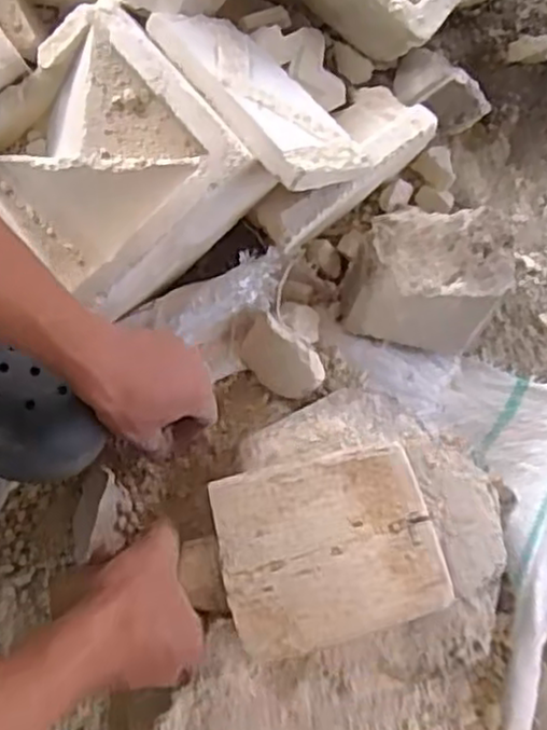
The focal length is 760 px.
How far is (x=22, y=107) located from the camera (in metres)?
0.577

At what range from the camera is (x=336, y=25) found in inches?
26.08

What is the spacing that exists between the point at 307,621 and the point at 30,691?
0.182m

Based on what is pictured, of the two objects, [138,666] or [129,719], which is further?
[129,719]

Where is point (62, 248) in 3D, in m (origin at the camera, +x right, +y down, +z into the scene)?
(-0.175, -0.097, 0.608)

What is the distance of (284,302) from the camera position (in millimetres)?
663

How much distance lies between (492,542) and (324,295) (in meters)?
0.217

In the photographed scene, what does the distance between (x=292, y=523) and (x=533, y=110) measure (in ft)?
1.505

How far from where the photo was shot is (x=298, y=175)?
52.9 cm

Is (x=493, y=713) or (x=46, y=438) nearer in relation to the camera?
(x=46, y=438)

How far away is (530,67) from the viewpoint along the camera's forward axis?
73.1 cm

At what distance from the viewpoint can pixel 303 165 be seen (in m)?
0.533

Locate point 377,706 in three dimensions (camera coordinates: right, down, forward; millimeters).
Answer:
(64, 220, 625)

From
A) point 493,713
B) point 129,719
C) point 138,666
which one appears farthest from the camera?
point 493,713

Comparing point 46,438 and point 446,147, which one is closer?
point 46,438

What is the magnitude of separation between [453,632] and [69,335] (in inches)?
13.53

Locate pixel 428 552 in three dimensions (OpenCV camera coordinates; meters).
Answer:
(0.094, 0.109, 0.560)

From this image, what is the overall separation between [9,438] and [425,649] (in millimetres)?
320

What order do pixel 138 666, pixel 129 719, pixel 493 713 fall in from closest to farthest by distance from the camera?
pixel 138 666
pixel 129 719
pixel 493 713

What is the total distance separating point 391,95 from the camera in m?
0.672

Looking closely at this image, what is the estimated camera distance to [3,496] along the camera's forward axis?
61.0 centimetres

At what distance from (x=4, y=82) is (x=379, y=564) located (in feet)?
1.458

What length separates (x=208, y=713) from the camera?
59.0cm
